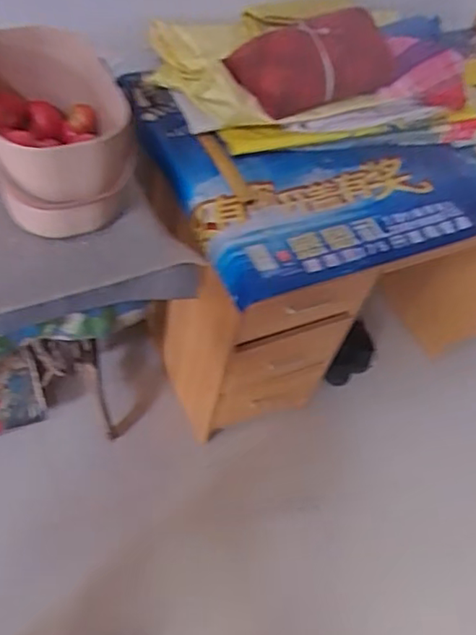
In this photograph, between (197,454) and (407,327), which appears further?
(407,327)

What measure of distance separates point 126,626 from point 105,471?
1.208 feet

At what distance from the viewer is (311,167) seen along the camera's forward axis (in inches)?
44.15

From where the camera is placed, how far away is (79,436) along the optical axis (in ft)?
4.622

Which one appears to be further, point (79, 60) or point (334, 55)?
point (334, 55)

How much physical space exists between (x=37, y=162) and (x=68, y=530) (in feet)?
3.033

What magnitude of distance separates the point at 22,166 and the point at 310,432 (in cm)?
103.0

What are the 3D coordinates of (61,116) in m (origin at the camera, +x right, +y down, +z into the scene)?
(-0.277, -0.309, 0.925)

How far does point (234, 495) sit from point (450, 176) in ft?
2.872

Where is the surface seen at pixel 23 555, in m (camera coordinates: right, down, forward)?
(-0.500, 0.555, 1.259)

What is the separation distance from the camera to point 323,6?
1.151 metres

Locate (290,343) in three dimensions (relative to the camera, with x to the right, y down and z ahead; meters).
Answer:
(0.113, 0.060, 1.260)

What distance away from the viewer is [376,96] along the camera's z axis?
1132mm

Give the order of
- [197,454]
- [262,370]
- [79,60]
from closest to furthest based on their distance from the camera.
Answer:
[79,60] < [262,370] < [197,454]

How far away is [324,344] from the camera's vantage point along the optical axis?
1.334 meters

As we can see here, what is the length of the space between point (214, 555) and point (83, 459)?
405 mm

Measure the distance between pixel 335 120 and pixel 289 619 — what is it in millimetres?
1086

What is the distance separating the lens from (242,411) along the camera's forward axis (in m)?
1.405

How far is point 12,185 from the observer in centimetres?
78.0

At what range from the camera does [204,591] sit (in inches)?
51.63

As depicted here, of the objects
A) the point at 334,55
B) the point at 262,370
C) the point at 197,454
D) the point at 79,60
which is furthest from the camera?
the point at 197,454

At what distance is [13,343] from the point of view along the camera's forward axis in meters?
0.923

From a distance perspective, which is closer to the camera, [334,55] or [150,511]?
[334,55]
